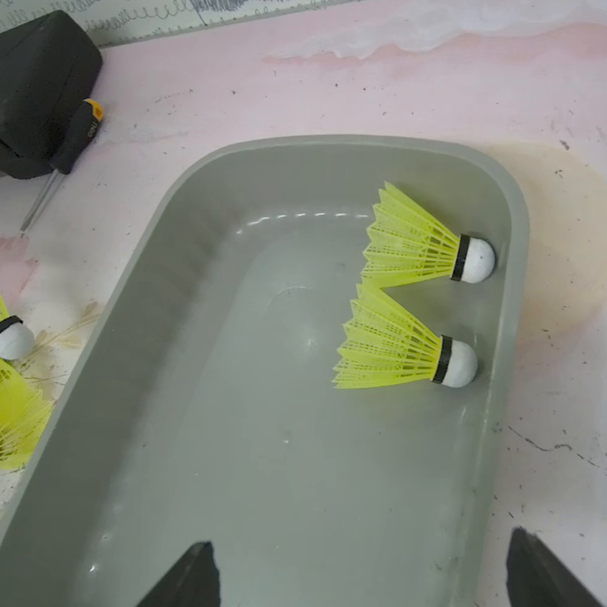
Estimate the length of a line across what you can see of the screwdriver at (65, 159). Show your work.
True span: about 14.3 cm
Edges: (35, 220), (96, 101)
Span in pixels = sqrt((96 - 35)^2 + (220 - 101)^2) = 134 px
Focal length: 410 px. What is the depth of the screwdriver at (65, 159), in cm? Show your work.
Distance from the camera = focal length * true span / span in pixels = 410 * 14.3 / 134 = 43.8 cm
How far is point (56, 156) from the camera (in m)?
0.457
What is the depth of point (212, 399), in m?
0.297
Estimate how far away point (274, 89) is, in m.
0.413
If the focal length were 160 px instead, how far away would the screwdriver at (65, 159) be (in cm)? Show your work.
Distance from the camera = focal length * true span / span in pixels = 160 * 14.3 / 134 = 17.1 cm
